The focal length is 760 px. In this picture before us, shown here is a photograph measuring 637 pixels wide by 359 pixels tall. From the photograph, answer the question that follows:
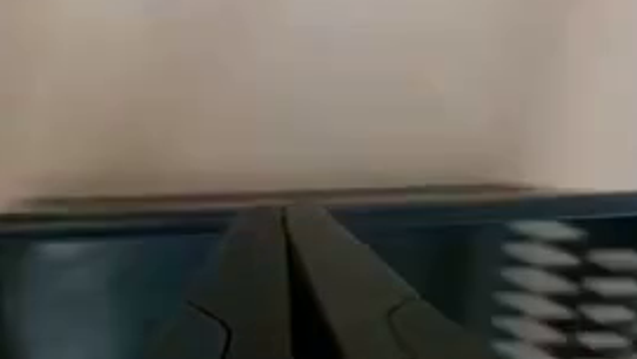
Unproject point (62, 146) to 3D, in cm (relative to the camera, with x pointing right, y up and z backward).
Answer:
(-6.1, 0.8, -17.5)

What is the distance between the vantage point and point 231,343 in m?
0.07

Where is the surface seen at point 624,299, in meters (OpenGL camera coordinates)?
(0.075, -0.029, -0.211)

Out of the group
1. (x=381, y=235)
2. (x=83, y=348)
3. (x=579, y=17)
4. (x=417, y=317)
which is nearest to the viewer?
(x=417, y=317)

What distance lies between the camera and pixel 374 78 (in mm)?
203

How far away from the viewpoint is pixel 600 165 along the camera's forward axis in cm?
24.2

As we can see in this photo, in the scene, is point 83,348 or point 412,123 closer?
point 83,348

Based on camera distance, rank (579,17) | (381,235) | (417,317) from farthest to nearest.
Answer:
1. (579,17)
2. (381,235)
3. (417,317)

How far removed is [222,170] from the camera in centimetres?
19.3

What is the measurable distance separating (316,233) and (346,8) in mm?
111

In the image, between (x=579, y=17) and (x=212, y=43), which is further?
(x=579, y=17)

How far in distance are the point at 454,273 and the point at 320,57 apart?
0.202 feet

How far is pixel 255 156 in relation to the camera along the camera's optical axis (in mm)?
196

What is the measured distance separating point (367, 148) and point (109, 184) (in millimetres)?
69

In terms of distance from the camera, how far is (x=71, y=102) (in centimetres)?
17.3

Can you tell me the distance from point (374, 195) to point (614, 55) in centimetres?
8.7

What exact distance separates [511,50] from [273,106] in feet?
0.23

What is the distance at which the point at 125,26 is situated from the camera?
0.570 feet

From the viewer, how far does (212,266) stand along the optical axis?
83 mm

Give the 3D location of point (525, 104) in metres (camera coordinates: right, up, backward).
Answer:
(0.056, 0.022, -0.224)

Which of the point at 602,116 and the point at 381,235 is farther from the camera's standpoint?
the point at 602,116

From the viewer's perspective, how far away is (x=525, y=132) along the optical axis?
8.93 inches
